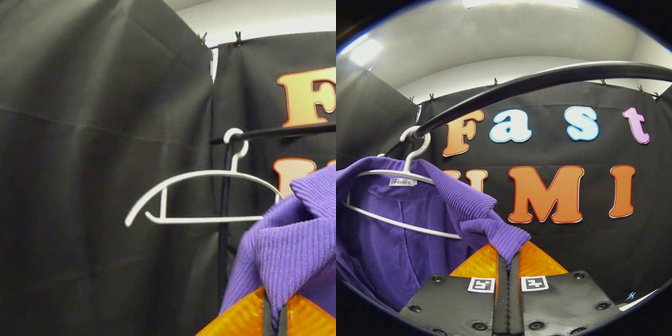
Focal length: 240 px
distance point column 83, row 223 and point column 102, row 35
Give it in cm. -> About 51.2 cm.
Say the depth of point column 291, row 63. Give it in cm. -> About 80.3 cm.
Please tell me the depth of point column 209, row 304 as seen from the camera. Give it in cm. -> About 80.0 cm.
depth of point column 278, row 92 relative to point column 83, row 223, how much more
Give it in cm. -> About 30.1 cm.
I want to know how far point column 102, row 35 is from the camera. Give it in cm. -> About 53.3 cm.
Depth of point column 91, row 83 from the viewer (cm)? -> About 53.3 cm.
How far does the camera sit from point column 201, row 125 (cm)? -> About 93.0 cm.
